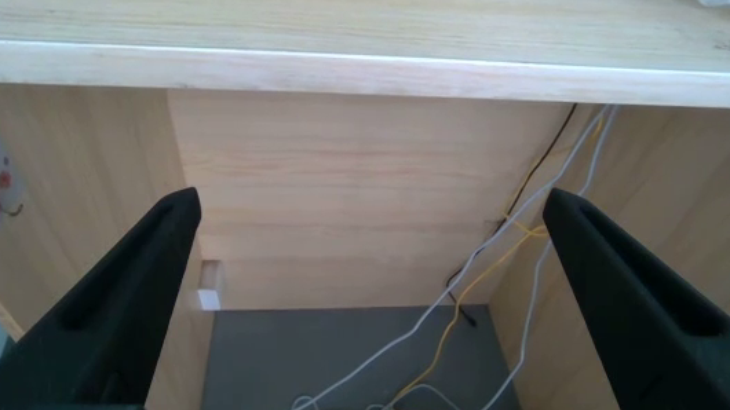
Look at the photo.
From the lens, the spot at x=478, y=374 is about 106 cm away.
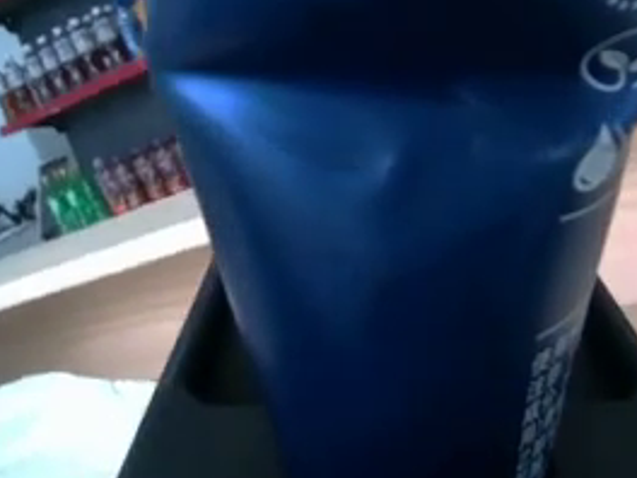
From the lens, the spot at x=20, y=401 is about 44 cm away.
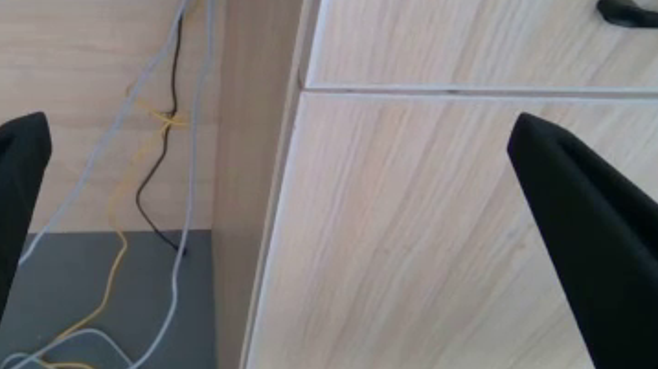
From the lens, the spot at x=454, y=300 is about 62 cm away.
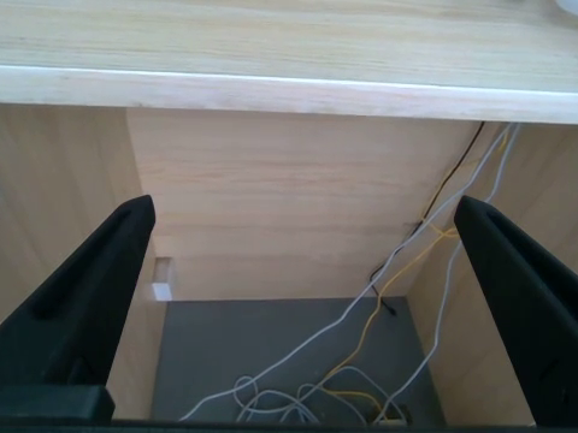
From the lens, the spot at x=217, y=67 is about 20 cm away.
